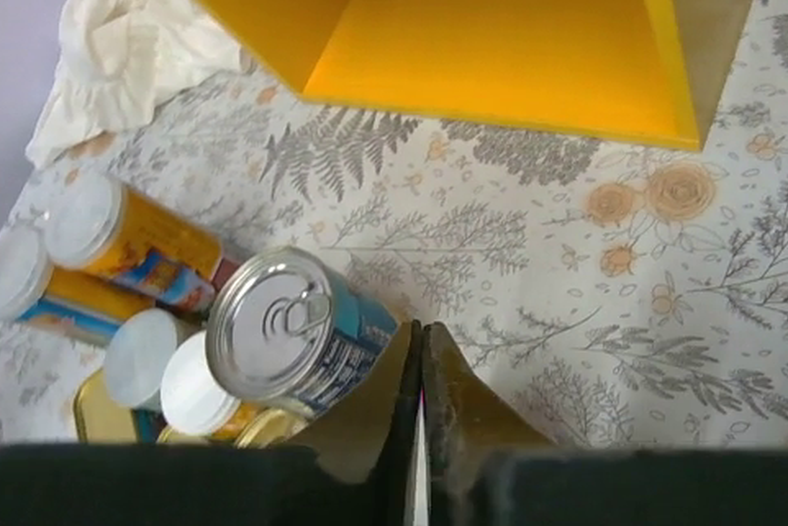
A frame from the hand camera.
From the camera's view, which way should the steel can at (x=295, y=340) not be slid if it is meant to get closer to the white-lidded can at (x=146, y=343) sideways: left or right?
Right
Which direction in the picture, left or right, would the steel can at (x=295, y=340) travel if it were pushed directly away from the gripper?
Left
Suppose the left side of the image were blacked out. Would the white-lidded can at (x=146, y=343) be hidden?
Yes
